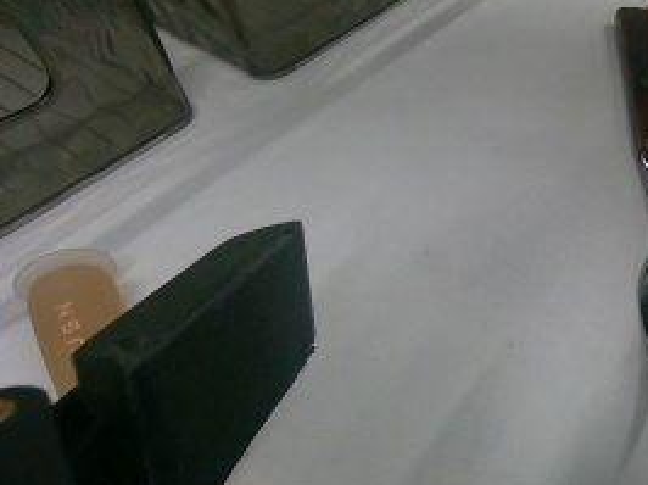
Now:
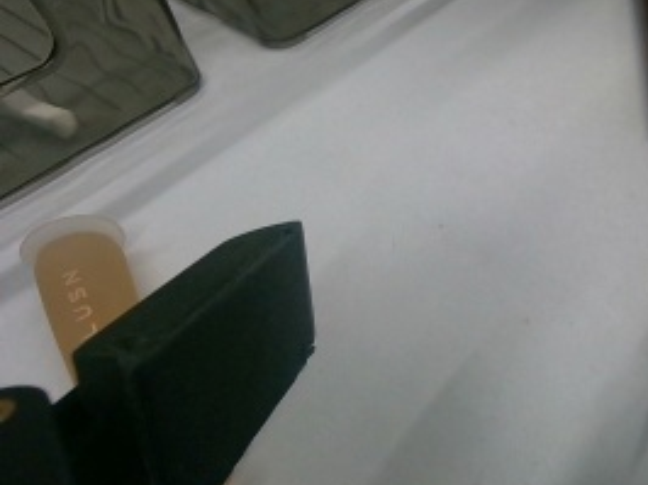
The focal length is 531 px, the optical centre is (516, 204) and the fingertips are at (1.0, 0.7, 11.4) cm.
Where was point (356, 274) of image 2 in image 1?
[346, 299]
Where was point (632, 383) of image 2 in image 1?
[613, 403]
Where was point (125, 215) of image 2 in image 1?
[117, 247]
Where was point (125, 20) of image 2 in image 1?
[118, 56]
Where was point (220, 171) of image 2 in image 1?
[211, 201]
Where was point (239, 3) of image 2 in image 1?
[229, 37]
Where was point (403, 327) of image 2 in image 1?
[391, 350]
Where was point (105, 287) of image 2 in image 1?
[98, 319]
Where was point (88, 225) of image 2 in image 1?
[81, 258]
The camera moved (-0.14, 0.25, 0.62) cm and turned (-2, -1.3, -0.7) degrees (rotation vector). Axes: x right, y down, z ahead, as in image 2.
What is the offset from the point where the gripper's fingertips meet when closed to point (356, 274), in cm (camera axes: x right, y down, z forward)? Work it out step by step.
Match in image 1: (346, 299)
Lens distortion: small
With the camera's turn undone = (346, 299) rotated by (2, 1.3, 0.7) degrees = (359, 277)
Parallax in x = 359 − 356 = 3 px, too small to triangulate
Depth by eye ≈ 15.0 cm
Right of the camera = (x − centre x) × depth ÷ focal length = (356 − 516) × 15.0 ÷ 531 = -4.5 cm
Down from the camera = (y − centre y) × depth ÷ focal length = (274 − 204) × 15.0 ÷ 531 = 2.0 cm
Offset = (right, down, depth) − fingertips = (-4.5, 2.0, 15.0) − (1.0, 0.7, 11.4) = (-5.5, 1.3, 3.6) cm
Between the fingers? no
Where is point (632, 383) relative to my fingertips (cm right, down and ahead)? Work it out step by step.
Match in image 1: (613, 403)
Lens distortion: small
With the camera's turn undone = (613, 403) rotated by (2, 1.3, 0.7) degrees = (622, 384)
Parallax in x = 622 − 632 = -10 px
Pixels from centre = 622 − 516 = 106 px
Depth = (focal length × move right − pixels from centre × move ahead) ÷ parallax = (531 × (-0.14) − 106 × 0.62) ÷ (-10) = (-74.34 − 65.72) ÷ (-10) = -140.06 ÷ (-10) = 14.0 cm
Right of the camera = (x − centre x) × depth ÷ focal length = (632 − 516) × 14.0 ÷ 531 = 3.1 cm
Down from the camera = (y − centre y) × depth ÷ focal length = (383 − 204) × 14.0 ÷ 531 = 4.7 cm
Offset = (right, down, depth) − fingertips = (3.1, 4.7, 14.0) − (1.0, 0.7, 11.4) = (2.1, 4.0, 2.6) cm
Between the fingers? no
